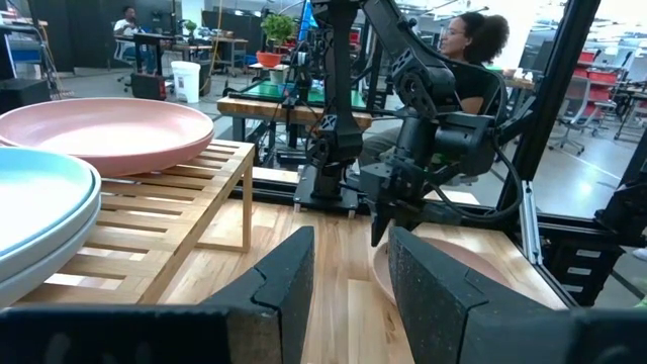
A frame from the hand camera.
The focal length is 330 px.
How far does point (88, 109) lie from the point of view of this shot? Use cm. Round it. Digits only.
37
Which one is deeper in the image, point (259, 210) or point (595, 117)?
point (595, 117)
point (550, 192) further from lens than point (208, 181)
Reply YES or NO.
YES
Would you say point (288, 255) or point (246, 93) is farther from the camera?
point (246, 93)
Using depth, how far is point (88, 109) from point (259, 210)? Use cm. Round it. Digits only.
32
